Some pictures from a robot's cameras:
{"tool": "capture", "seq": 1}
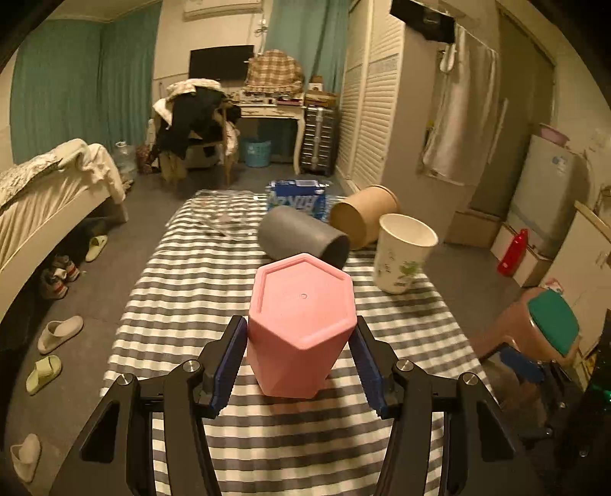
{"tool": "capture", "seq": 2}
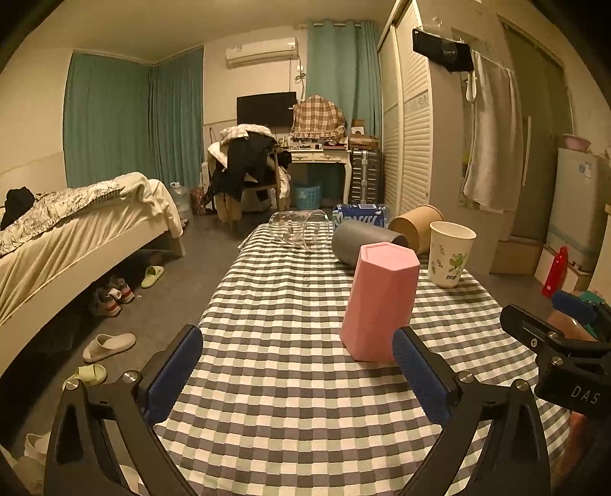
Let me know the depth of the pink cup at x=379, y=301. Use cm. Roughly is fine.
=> 17 centimeters.
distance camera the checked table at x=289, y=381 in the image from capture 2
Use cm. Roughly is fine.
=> 18 centimeters.
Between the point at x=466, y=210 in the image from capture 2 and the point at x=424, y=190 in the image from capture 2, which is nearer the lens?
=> The point at x=466, y=210 in the image from capture 2.
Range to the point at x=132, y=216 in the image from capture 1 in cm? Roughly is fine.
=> 138 centimeters.
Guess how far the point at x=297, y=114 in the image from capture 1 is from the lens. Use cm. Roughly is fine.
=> 190 centimeters.
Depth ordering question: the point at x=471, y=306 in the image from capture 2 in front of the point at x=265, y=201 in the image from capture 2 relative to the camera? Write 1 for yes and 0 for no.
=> 1
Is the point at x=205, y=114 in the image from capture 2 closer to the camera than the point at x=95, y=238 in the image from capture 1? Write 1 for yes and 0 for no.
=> 0
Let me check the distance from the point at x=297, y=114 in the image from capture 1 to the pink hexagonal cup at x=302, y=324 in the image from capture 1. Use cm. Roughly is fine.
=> 228 centimeters.
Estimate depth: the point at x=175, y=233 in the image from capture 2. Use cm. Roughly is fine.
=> 148 centimeters.
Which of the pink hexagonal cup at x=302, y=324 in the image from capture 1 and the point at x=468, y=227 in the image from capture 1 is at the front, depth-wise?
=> The pink hexagonal cup at x=302, y=324 in the image from capture 1.
